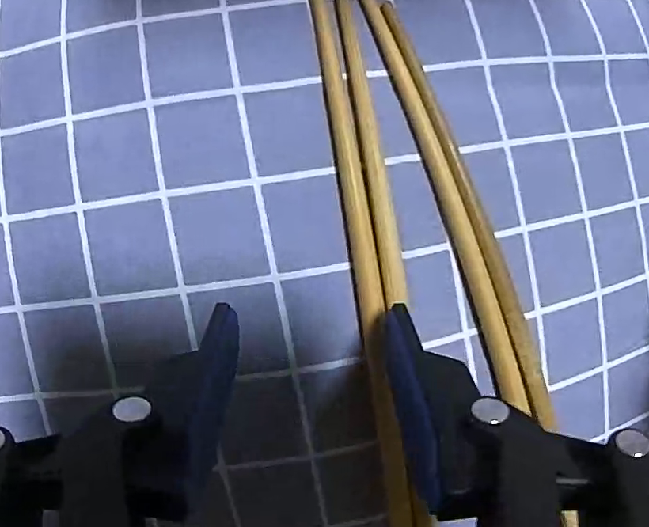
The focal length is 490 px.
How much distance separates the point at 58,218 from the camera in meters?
0.128

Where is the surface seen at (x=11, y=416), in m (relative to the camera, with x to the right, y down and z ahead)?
(-0.098, 0.052, 0.127)

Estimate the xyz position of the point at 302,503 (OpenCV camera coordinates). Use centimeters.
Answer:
(-0.6, 7.5, 13.9)

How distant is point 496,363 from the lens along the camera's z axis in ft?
0.468

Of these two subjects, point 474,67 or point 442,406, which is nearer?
point 442,406

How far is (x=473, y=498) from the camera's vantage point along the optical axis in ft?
0.226

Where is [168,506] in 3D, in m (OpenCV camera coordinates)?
(-0.024, 0.040, 0.069)

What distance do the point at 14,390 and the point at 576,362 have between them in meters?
0.183

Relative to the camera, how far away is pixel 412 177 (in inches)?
5.54

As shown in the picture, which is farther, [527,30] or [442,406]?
[527,30]

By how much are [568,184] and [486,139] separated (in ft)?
0.112

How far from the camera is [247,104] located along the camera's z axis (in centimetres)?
13.4

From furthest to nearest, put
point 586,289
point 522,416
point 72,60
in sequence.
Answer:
point 586,289 → point 72,60 → point 522,416

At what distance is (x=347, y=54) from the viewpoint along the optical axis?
13.8cm

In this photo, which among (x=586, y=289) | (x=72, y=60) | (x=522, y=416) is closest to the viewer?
(x=522, y=416)

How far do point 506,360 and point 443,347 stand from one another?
0.021m

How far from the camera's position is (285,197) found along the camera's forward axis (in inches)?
5.37

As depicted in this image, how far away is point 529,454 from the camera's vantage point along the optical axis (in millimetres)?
72

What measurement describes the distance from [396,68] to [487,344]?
8.9 cm

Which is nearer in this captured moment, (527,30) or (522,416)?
(522,416)

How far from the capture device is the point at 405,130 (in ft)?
0.460

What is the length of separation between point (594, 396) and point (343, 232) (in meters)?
0.109

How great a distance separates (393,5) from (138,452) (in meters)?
0.142
